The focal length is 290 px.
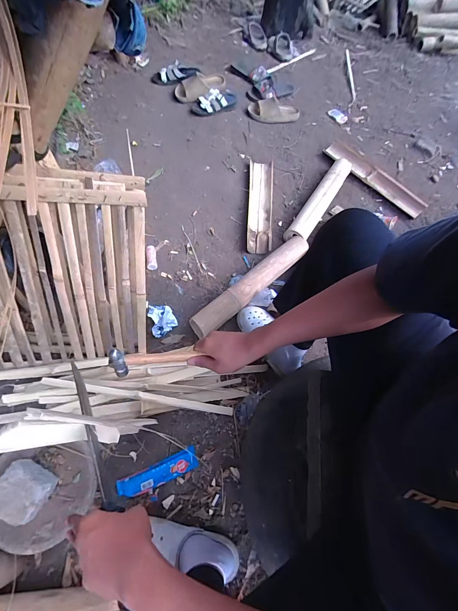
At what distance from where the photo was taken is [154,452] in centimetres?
77.7

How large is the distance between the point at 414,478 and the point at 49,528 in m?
0.779

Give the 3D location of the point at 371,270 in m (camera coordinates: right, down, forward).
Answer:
(0.223, -0.055, 0.447)

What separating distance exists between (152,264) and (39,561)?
2.753 ft

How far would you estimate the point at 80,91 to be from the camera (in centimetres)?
132.8

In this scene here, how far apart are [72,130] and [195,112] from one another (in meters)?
0.548

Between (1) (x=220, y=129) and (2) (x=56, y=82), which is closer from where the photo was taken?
(2) (x=56, y=82)

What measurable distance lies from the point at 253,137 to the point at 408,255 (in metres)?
1.192

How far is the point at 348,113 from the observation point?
4.999 feet

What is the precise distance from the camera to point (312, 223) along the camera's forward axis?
3.642 feet

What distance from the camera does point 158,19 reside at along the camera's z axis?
1546 mm

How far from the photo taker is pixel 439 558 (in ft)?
0.732

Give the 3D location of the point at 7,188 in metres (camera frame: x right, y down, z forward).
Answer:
(-0.463, -0.244, 0.596)

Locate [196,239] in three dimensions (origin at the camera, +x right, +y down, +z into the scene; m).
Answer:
(-0.128, -0.254, 1.104)

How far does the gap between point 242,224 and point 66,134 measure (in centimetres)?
85.2

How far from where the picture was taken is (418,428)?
30.3cm

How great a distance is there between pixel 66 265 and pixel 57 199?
6.15 inches

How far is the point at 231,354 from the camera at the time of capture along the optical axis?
19.33 inches

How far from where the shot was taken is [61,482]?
70.5 cm

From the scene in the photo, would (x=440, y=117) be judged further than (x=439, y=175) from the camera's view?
Yes

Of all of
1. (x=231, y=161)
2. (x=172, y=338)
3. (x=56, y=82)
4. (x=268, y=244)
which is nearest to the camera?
(x=56, y=82)

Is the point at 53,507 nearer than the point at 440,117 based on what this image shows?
Yes

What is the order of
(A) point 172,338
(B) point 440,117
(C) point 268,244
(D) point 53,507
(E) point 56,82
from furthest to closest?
(B) point 440,117, (C) point 268,244, (A) point 172,338, (D) point 53,507, (E) point 56,82
